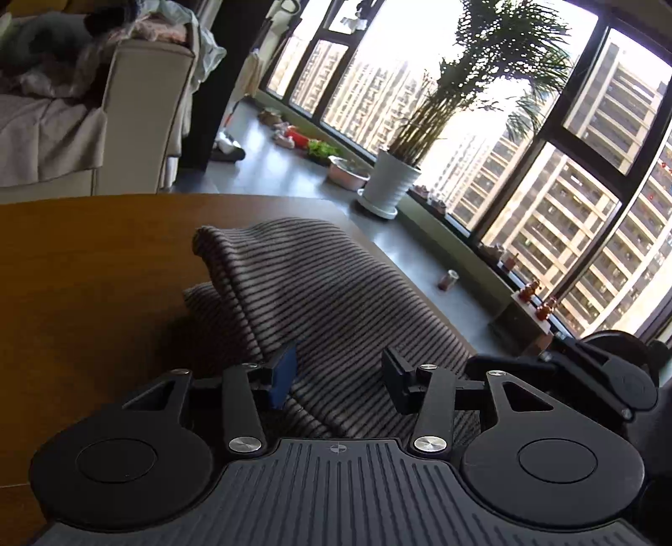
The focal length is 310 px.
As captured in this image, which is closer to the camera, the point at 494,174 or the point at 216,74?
the point at 216,74

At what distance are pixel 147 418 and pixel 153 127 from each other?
3.024ft

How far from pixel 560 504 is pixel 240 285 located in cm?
14.5

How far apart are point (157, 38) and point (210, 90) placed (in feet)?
2.041

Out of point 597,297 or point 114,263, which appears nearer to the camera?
point 114,263

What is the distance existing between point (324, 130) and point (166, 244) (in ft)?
9.338

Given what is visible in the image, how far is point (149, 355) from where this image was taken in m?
0.169

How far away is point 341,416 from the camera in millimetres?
130

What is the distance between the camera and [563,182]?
1489 millimetres

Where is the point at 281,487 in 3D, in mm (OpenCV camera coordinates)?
(-11, 40, 51)

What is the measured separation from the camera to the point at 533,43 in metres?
1.227

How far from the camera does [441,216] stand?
6.792 ft

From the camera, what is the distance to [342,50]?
2.544 metres

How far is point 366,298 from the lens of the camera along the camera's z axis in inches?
7.02

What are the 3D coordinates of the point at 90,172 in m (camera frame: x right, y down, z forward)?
(-0.693, -0.300, 0.652)

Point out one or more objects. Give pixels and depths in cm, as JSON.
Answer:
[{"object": "smooth wooden table", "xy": [84, 269], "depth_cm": 18.4}, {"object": "potted palm", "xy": [395, 181], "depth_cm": 193.0}]

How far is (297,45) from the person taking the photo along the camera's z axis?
3.013 meters

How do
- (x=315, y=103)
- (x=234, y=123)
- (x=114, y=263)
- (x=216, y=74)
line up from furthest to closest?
(x=315, y=103)
(x=234, y=123)
(x=216, y=74)
(x=114, y=263)
